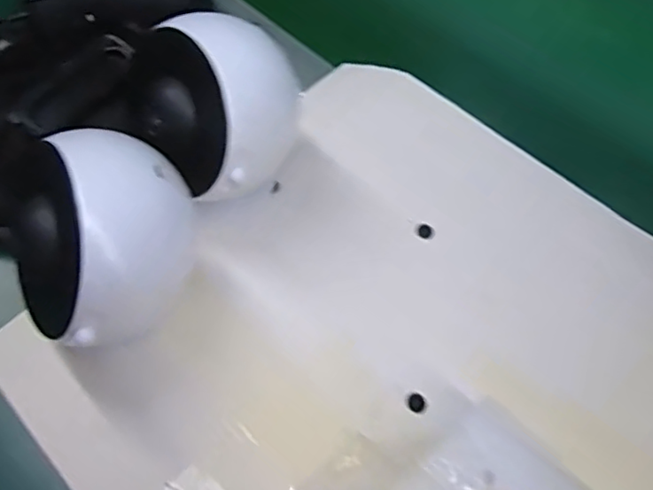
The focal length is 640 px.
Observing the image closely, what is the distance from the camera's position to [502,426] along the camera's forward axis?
34.4 cm

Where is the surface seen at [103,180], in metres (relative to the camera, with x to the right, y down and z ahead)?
(-0.103, -0.029, 0.284)

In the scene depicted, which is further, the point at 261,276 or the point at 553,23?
the point at 553,23

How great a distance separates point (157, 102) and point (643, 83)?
101.7 centimetres

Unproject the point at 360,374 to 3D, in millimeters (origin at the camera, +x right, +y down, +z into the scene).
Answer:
(16, 71, 381)

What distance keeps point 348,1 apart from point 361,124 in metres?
0.787

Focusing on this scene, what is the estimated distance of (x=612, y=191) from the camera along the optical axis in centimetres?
117.4

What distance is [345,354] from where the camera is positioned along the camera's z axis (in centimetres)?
38.6

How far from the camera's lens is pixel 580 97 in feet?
3.899

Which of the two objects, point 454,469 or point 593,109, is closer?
point 454,469

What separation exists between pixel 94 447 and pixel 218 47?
8.77 inches

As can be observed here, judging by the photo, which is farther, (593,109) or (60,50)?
(593,109)

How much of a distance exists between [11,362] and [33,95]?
0.608 feet

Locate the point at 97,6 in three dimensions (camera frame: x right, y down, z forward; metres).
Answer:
(-0.167, -0.174, 0.434)

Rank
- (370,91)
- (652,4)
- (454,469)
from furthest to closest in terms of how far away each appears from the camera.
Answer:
1. (652,4)
2. (370,91)
3. (454,469)

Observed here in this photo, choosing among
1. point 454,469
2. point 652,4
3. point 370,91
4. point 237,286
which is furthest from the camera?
point 652,4

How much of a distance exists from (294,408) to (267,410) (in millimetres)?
15

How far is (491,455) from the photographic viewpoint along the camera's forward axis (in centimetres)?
33.4

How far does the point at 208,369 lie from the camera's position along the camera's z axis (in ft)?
1.204

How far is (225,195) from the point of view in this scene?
0.350 metres

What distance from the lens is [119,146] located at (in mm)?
306

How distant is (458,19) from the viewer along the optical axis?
120.7 cm

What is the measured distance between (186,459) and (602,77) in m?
1.061
